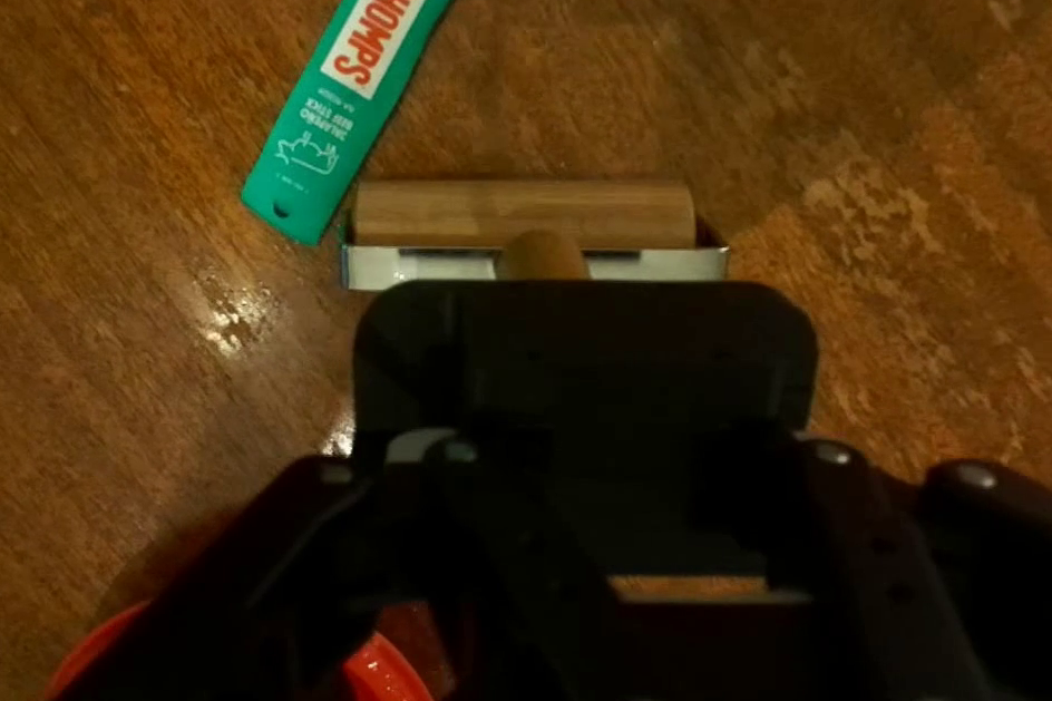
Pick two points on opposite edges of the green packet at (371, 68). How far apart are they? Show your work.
Actual size ≈ 3.4 cm
Endpoints: (321, 40), (404, 87)
Size in the image = √((404 - 321)² + (87 - 40)²) = 95 px
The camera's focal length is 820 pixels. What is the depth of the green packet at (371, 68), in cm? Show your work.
Distance = focal length · actual size / size in the image = 820 · 3.4 / 95 = 29.3 cm
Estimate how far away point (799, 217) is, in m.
0.319
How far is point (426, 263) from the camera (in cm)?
23.8
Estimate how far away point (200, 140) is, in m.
0.307
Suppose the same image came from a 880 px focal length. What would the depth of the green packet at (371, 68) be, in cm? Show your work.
Distance = focal length · actual size / size in the image = 880 · 3.4 / 95 = 31.5 cm
